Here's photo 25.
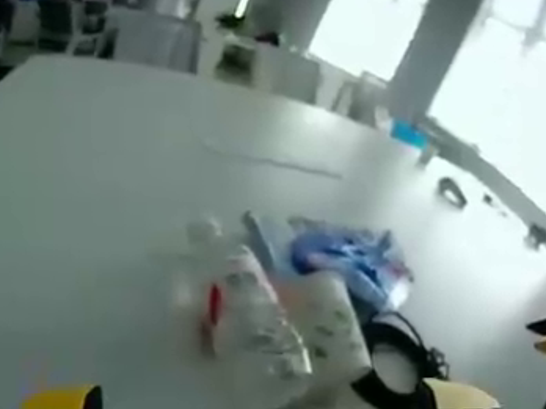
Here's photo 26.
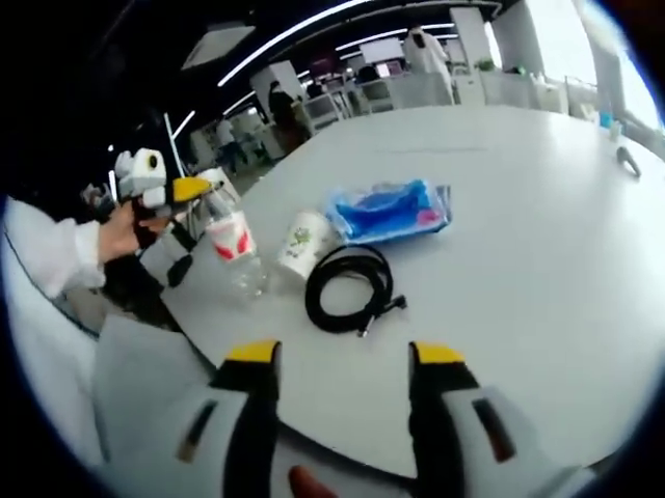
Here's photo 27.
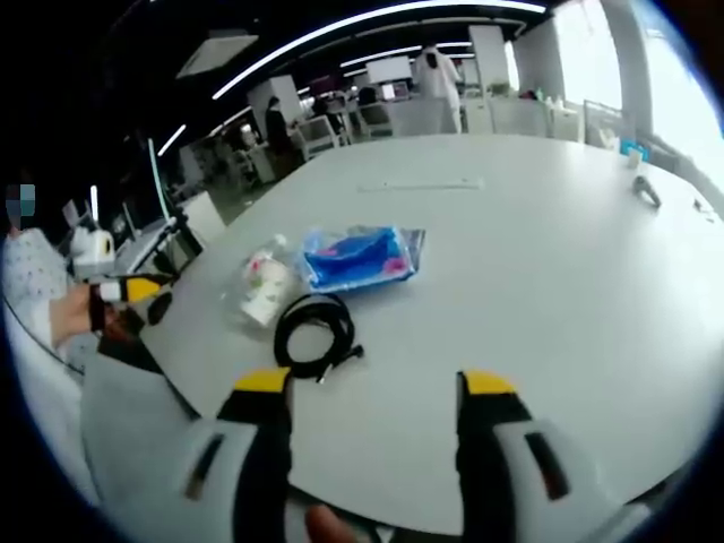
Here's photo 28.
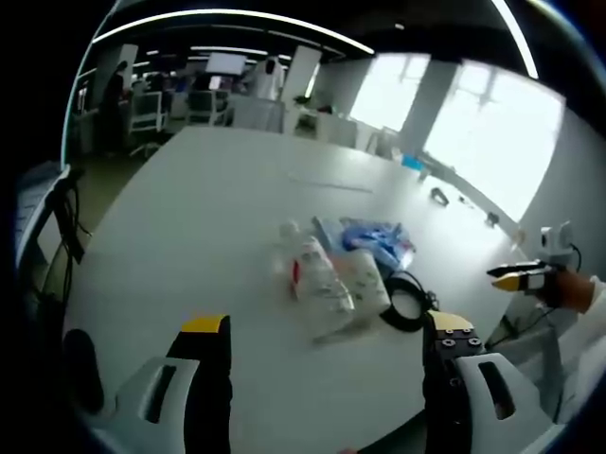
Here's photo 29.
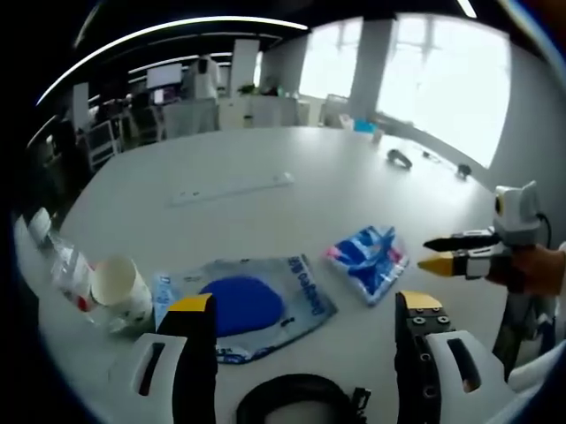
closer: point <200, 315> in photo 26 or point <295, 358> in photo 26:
point <295, 358> in photo 26
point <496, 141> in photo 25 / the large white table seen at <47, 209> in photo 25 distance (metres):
2.87
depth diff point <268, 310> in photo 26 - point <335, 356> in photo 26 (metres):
0.08
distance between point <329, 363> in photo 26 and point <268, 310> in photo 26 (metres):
0.12
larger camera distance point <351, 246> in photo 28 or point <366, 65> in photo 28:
point <366, 65> in photo 28
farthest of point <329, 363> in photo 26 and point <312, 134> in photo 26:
point <312, 134> in photo 26
